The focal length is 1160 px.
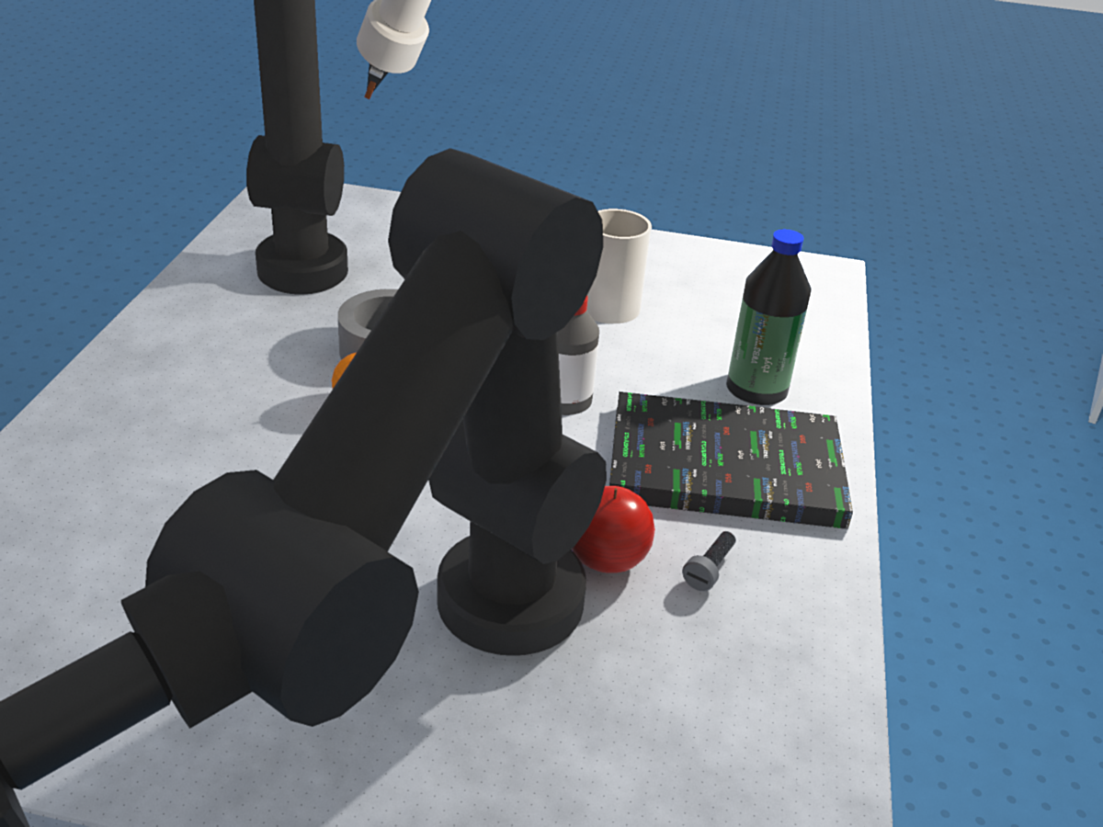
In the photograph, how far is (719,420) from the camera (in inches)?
46.18

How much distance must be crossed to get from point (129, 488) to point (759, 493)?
0.582m

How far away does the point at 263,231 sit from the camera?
148.2cm

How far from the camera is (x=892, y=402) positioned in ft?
8.079

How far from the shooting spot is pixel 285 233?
1.337m

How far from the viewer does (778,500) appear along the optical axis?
107.5cm

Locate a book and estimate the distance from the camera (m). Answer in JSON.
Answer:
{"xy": [732, 459], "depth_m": 1.121}

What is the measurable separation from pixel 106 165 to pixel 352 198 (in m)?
1.869

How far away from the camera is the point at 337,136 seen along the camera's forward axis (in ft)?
11.194

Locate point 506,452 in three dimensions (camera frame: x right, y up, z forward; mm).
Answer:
(-32, -28, 822)

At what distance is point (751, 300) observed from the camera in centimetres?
118.1

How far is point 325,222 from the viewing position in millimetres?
1359

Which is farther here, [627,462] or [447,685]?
[627,462]

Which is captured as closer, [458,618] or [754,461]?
[458,618]

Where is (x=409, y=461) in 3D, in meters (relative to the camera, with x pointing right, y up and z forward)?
(-0.076, -0.026, 0.620)

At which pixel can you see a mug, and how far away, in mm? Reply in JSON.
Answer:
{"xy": [620, 267], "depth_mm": 1310}

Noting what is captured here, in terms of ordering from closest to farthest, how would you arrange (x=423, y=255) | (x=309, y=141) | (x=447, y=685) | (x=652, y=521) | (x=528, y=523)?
(x=423, y=255)
(x=528, y=523)
(x=447, y=685)
(x=652, y=521)
(x=309, y=141)

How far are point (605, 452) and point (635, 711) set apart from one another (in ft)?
1.066

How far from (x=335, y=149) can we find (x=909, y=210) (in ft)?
7.638
